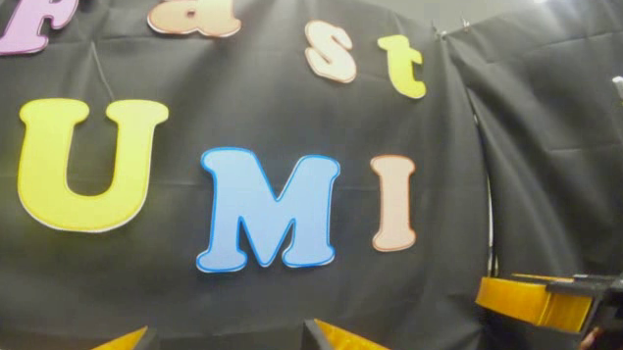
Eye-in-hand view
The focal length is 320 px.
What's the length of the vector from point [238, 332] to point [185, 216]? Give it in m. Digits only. 0.342
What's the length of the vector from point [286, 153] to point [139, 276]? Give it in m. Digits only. 0.482
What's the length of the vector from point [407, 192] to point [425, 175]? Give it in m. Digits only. 0.122
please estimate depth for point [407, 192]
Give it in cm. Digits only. 96.3
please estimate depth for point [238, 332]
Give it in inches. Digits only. 25.2
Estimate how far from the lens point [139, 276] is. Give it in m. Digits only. 0.553
